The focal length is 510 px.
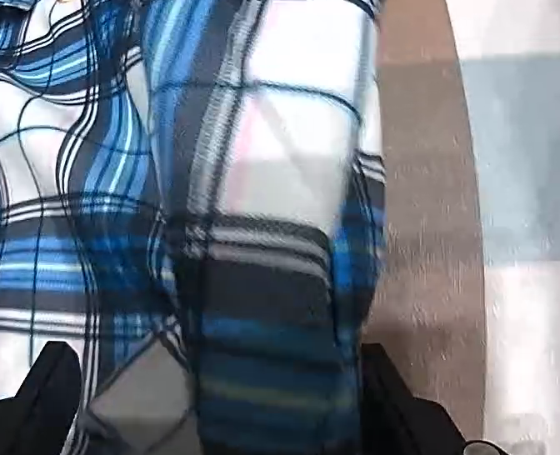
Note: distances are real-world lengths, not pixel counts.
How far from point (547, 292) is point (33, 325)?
157mm

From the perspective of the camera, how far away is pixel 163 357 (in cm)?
14.0

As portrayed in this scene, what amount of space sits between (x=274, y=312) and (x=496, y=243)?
74 millimetres

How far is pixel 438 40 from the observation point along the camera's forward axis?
0.155 meters

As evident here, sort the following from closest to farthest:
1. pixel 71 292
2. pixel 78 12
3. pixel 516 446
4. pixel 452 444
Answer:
pixel 452 444 < pixel 516 446 < pixel 71 292 < pixel 78 12

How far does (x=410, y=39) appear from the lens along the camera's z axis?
158mm

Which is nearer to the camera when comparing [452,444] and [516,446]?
[452,444]

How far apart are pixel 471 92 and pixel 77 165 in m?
0.131

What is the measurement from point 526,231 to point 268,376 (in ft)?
0.279

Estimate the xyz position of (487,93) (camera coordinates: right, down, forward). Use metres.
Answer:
(0.065, -0.040, 0.146)

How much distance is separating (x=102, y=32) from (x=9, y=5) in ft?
0.216

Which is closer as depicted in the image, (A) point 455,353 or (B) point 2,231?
(A) point 455,353

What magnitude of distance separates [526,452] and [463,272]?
0.175 ft

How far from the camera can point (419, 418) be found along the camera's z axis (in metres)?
0.090

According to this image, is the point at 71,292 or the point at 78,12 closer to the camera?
the point at 71,292

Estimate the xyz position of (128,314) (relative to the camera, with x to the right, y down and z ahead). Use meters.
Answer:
(-0.044, 0.026, 0.147)

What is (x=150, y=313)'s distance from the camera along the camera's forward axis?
0.146 m

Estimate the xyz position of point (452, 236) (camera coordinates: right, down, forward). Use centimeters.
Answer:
(4.8, 0.3, 13.9)

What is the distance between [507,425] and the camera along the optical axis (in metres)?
0.122

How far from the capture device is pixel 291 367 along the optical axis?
0.095 m

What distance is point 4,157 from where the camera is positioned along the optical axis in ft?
0.582

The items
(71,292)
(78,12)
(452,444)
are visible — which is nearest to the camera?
(452,444)

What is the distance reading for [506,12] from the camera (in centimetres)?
15.0
